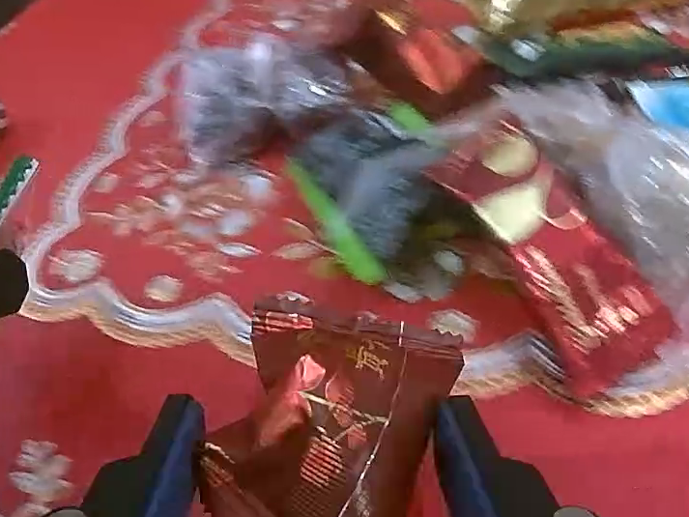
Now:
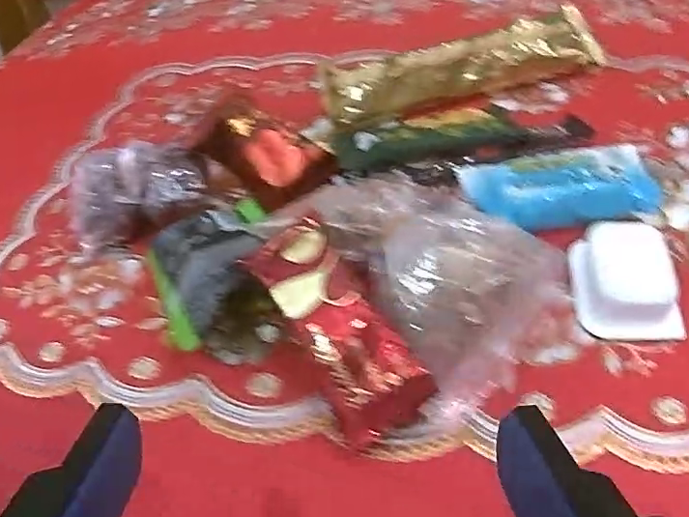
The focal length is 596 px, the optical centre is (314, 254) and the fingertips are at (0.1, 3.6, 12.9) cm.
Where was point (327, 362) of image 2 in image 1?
[553, 295]
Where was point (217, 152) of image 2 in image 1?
[363, 51]
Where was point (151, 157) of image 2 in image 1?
[282, 56]
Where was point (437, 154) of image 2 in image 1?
[605, 68]
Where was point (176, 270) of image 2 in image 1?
[339, 182]
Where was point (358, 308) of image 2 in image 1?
[584, 230]
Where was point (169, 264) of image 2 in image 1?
[327, 176]
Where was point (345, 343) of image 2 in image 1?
[573, 272]
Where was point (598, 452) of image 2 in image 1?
out of view
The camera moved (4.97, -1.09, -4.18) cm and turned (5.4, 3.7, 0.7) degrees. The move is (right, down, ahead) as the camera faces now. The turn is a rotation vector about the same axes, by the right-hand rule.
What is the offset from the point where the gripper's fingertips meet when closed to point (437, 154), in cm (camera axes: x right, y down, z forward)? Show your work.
Same point in image 1: (605, 68)
Lens distortion: too large to triangulate
Estimated depth ≈ 27.2 cm
Right of the camera ≈ 5.8 cm
Down from the camera ≈ -4.7 cm
From the fingertips = (right, down, depth) - fingertips = (5.8, -4.7, 27.2) - (0.1, 3.6, 12.9) = (5.7, -8.3, 14.3) cm
Would closing now pinch that exact spot? no
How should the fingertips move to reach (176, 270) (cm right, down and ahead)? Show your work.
Same point in image 1: (339, 182)
Lens distortion: small
Corrected for the turn = (339, 182) rotated by (-5.4, -3.7, -0.7) degrees = (300, 238)
Parallax in x = 300 - 176 = 124 px
Pixels from centre = 300 - 314 = -14 px
Depth = (focal length * move right - pixels from centre * move ahead) / parallax = (596 * 4.97 - (-14) * (-4.18)) / 124 = (2962.12 - 58.52) / 124 = 2903.6 / 124 = 23.4 cm
Right of the camera = (x - centre x) * depth / focal length = (176 - 314) * 23.4 / 596 = -5.4 cm
Down from the camera = (y - centre y) * depth / focal length = (270 - 254) * 23.4 / 596 = 0.6 cm
From the fingertips = (right, down, depth) - fingertips = (-5.4, 0.6, 23.4) - (0.1, 3.6, 12.9) = (-5.5, -3.0, 10.5) cm
Would closing now pinch that exact spot? no
